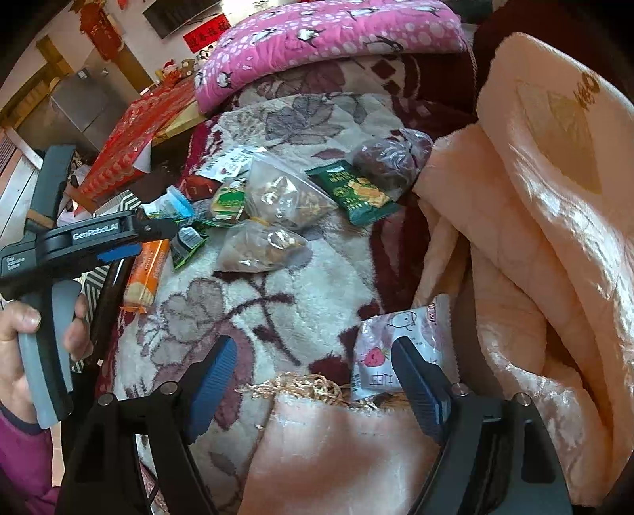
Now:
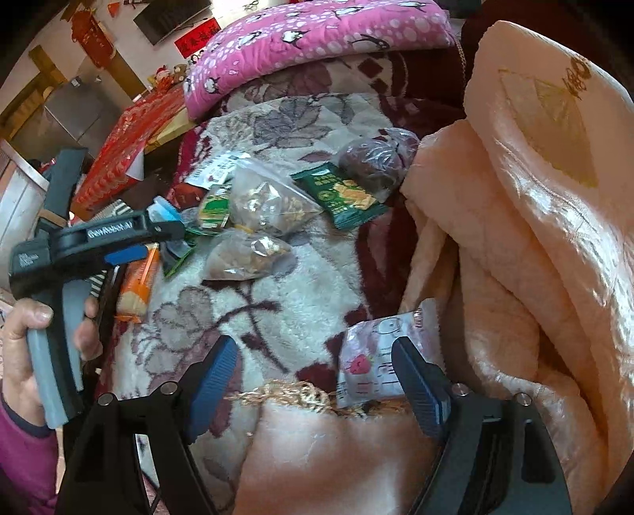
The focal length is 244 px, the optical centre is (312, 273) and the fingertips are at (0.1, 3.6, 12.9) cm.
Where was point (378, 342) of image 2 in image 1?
[392, 335]
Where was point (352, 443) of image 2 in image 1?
[364, 436]
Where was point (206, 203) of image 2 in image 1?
[219, 195]
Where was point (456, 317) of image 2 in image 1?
[468, 312]
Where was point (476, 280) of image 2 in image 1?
[488, 278]
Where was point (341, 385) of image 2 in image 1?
[356, 377]
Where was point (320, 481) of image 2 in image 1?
[331, 475]
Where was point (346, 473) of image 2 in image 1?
[358, 466]
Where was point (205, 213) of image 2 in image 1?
[219, 205]
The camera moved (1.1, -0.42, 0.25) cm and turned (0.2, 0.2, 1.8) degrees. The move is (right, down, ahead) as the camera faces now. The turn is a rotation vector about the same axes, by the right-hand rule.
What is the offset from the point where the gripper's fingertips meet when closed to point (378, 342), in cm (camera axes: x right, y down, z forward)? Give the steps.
Match in image 1: (392, 335)
Lens distortion: too large to triangulate
Depth by eye ≈ 14.2 cm
Right of the camera ≈ 4.0 cm
Down from the camera ≈ 4.3 cm
Offset = (right, down, depth) − fingertips = (4.0, 4.3, 14.2) − (0.1, 3.6, 12.9) = (3.9, 0.7, 1.3) cm
Between the fingers? maybe
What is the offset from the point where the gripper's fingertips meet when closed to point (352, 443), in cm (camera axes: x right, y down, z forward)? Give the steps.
Match in image 1: (364, 436)
Lens distortion: too large to triangulate
Depth by eye ≈ 12.7 cm
Right of the camera ≈ 2.6 cm
Down from the camera ≈ 10.9 cm
Offset = (right, down, depth) − fingertips = (2.6, 10.9, 12.7) − (0.1, 3.6, 12.9) = (2.5, 7.3, -0.2) cm
Between the fingers? no
